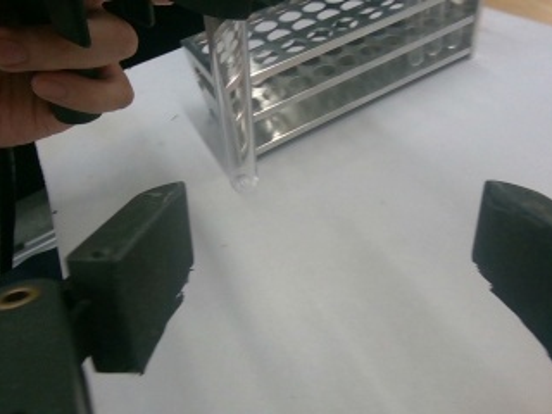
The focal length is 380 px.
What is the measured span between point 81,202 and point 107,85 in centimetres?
15.2

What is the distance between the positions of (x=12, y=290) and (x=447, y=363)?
7.22 inches

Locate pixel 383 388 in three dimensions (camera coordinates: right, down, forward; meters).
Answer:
(0.053, 0.089, 0.179)

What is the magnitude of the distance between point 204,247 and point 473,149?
0.209 m

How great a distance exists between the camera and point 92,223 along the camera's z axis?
0.306 m

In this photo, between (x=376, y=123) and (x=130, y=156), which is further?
(x=130, y=156)

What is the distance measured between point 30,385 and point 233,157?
0.237m

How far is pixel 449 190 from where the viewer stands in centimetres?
24.9

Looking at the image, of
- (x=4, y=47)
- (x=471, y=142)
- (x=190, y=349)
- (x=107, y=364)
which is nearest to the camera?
(x=107, y=364)

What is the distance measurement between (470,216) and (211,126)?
239mm

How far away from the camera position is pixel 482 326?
18.6 cm

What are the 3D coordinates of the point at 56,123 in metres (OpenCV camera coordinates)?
(-0.125, -0.048, 0.224)

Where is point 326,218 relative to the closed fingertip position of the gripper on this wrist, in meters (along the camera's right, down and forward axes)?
(0.017, 0.001, 0.146)

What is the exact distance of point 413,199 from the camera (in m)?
0.251

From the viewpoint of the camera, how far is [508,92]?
0.993 ft

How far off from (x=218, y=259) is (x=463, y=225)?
0.160 m

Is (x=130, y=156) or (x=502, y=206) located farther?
(x=130, y=156)

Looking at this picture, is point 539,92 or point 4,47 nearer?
point 4,47

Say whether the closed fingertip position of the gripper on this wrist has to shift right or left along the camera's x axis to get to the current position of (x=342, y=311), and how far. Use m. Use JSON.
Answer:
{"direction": "right", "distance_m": 0.020}

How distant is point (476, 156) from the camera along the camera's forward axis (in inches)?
10.38

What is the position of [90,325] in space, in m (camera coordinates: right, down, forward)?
(-0.032, 0.021, 0.069)

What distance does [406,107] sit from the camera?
1.041ft

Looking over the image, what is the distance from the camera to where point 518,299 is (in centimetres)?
8.2

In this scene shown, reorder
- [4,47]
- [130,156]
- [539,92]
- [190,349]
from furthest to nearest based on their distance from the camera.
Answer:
1. [130,156]
2. [539,92]
3. [190,349]
4. [4,47]

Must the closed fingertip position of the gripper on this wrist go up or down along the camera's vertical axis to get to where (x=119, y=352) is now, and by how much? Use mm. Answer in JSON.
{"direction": "down", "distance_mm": 20}

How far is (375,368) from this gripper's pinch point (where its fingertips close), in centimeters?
11.1

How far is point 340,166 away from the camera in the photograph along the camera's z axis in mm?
287
